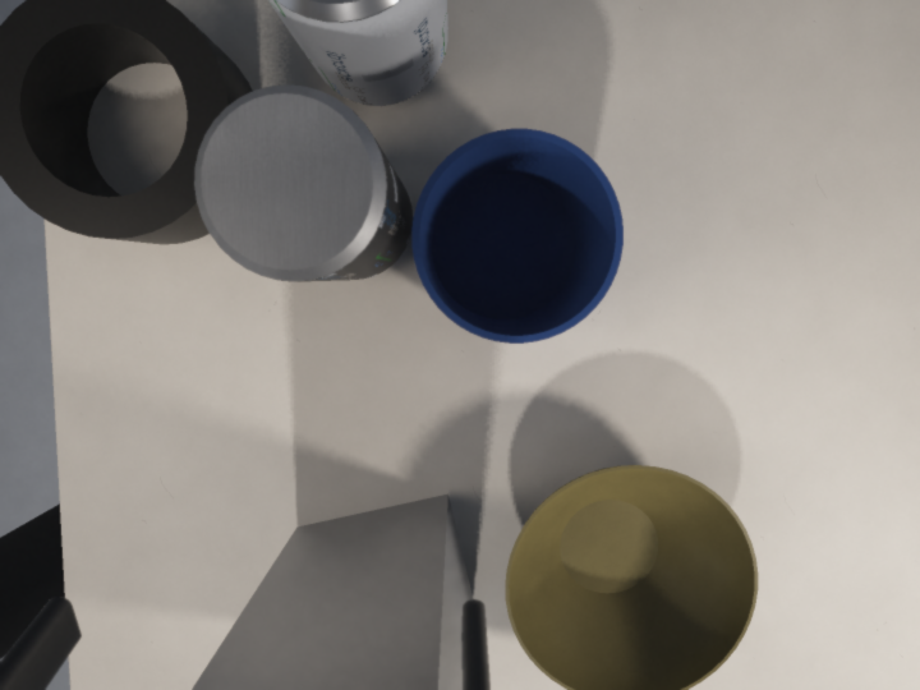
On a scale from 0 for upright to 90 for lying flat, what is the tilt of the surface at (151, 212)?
90°

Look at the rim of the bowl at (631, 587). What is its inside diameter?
0.124 metres

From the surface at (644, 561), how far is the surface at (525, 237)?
0.200 metres

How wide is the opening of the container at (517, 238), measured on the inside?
0.081 metres

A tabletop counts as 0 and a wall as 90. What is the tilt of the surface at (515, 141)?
87°

